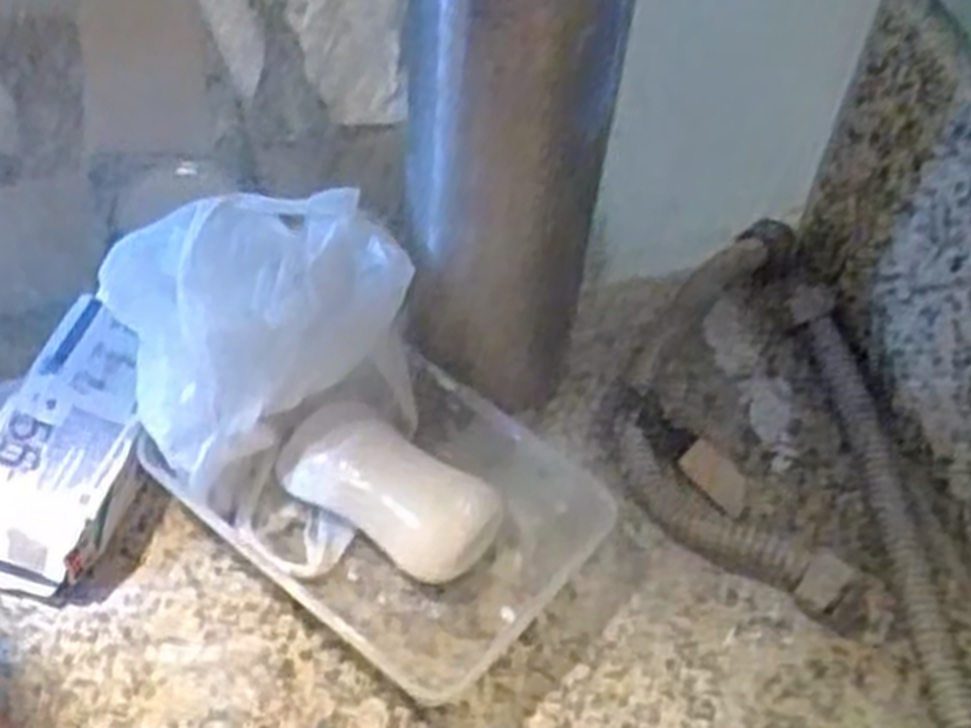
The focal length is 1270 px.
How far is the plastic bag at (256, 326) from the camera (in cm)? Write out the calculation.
Opposite edges: (135, 372), (412, 278)
Real size ≈ 11.8 cm
Size in pixels = √((412 - 135)² + (372 - 278)²) = 293 px
Depth = focal length · real size / size in pixels = 1270 · 11.8 / 293 = 51.1 cm
